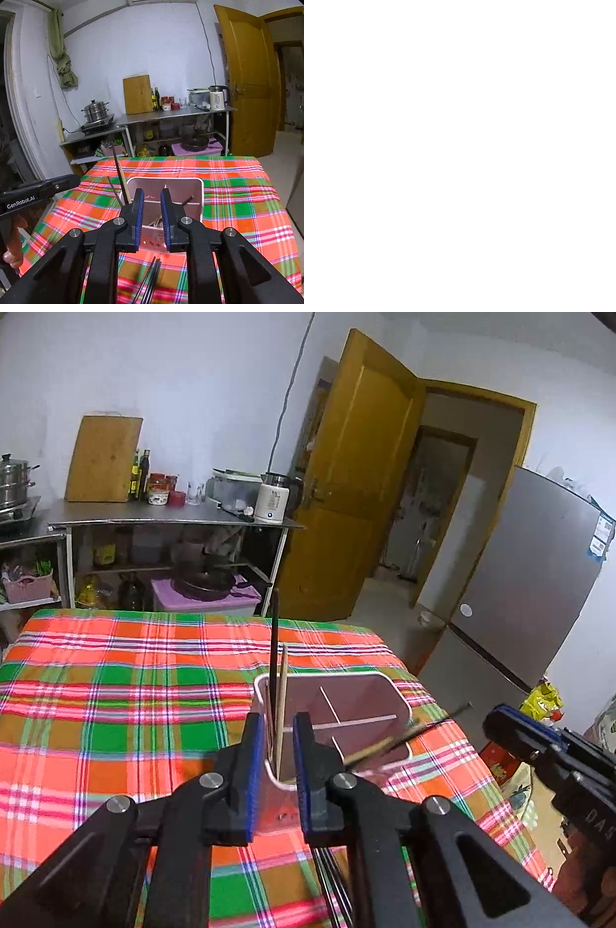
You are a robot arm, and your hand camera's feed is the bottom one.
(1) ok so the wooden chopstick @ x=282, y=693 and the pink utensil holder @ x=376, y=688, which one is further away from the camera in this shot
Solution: That's the pink utensil holder.
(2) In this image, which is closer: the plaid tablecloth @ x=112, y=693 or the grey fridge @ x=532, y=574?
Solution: That's the plaid tablecloth.
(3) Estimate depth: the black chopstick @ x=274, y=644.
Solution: Its depth is about 209 mm.
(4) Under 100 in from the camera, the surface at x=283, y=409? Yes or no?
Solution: yes
